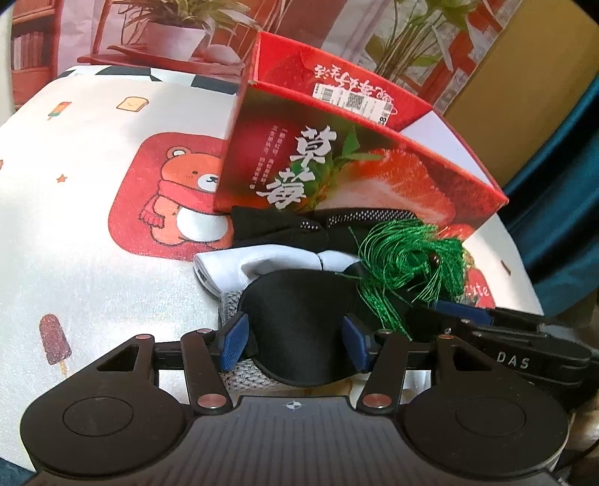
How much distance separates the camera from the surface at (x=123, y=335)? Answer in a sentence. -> The depth of the surface at (x=123, y=335) is 15.9 centimetres.
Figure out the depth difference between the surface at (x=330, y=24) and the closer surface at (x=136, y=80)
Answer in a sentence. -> Compared with the surface at (x=136, y=80), the surface at (x=330, y=24) is farther from the lens by 11.8 centimetres.
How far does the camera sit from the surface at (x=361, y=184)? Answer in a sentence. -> The image puts the surface at (x=361, y=184) at a depth of 23.3 centimetres.
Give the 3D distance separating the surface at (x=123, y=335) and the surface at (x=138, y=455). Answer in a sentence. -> The surface at (x=123, y=335) and the surface at (x=138, y=455) sit about 15.0 centimetres from each other.
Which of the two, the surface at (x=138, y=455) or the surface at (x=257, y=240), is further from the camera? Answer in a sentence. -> Between the surface at (x=138, y=455) and the surface at (x=257, y=240), the one lying at greater depth is the surface at (x=257, y=240).
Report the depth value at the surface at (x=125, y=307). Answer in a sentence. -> From where the picture was taken, the surface at (x=125, y=307) is about 17.1 centimetres away.
